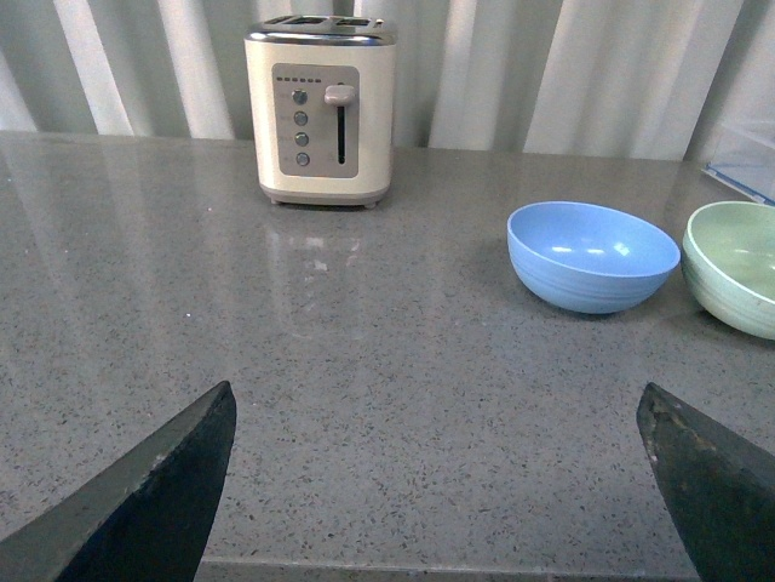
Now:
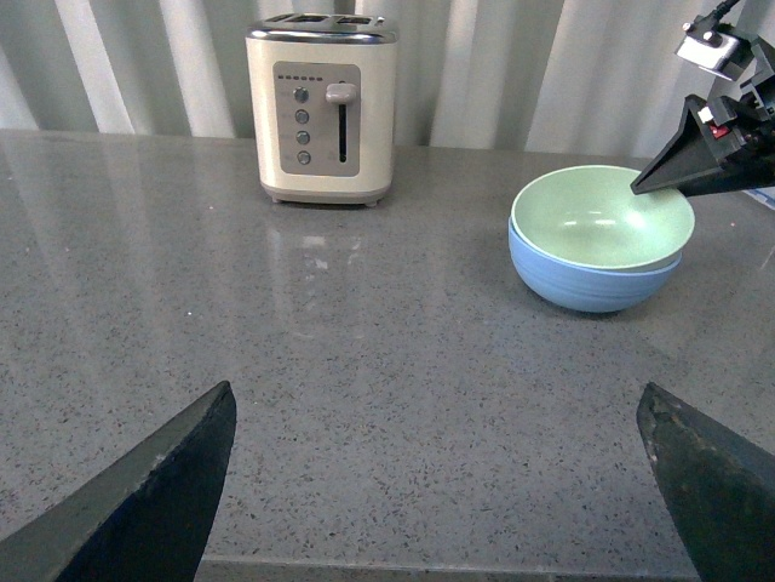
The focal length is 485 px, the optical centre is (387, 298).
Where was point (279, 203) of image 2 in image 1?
[277, 204]
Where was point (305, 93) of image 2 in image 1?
[304, 95]
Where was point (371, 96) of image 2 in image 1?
[369, 98]
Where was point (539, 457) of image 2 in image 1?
[537, 458]
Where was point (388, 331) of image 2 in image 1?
[386, 332]
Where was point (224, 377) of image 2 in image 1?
[223, 378]
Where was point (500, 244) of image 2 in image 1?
[499, 245]
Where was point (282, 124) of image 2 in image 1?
[281, 126]
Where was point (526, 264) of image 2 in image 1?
[525, 266]
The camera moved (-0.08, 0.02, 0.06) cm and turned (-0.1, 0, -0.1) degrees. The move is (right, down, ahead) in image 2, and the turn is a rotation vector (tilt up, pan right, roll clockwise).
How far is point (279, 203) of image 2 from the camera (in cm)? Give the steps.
Match in image 1: (277, 204)
Lens distortion: small
Corrected for the turn = (277, 204) rotated by (0.1, 0, 0.1) degrees = (277, 203)
Disparity in x = 277 - 279 = -2 px, too small to triangulate
Estimated depth ≈ 56.2 cm
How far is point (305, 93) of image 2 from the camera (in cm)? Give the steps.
Match in image 1: (304, 95)
Lens distortion: small
Corrected for the turn = (304, 95) rotated by (0.1, 0, 0.1) degrees = (304, 94)
Disparity in x = 304 - 305 = -1 px, too small to triangulate
Estimated depth ≈ 47.2 cm
